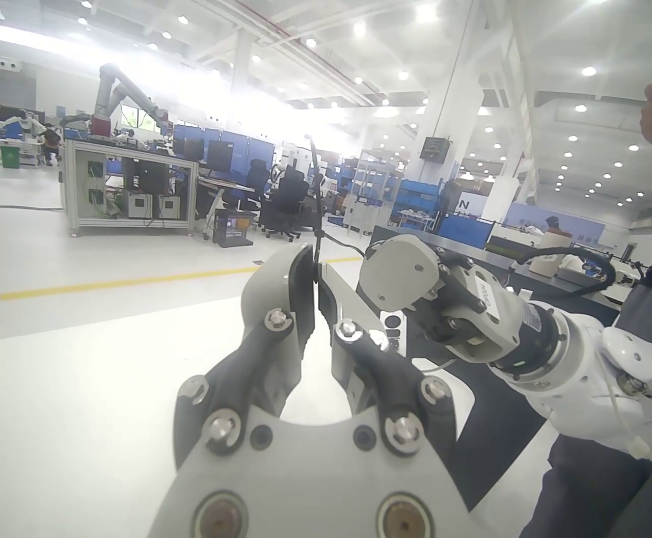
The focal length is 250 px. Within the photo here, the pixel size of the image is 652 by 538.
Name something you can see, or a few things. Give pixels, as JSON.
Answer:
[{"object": "strap", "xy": [317, 194]}]

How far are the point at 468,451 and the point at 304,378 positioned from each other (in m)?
0.811

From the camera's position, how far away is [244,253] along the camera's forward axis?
10.056ft

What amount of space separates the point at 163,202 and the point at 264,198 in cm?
159.7

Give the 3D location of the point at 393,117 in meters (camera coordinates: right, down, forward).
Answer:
(2.354, -4.677, 7.390)

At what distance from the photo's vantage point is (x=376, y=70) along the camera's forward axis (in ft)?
23.515

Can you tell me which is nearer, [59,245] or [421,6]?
[59,245]

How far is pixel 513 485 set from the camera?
1007 millimetres

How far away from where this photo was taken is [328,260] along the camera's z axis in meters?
3.707

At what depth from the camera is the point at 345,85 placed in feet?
24.357

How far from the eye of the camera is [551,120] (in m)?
6.591

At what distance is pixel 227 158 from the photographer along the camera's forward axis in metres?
2.754

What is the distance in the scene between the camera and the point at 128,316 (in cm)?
152.2

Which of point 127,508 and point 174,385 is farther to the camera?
point 174,385

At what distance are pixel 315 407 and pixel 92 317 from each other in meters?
1.721

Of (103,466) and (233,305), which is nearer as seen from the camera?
(103,466)

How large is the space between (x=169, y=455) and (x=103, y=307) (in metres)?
1.738

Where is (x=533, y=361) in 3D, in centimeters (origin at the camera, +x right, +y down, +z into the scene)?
(16.8, 7.2, 18.0)
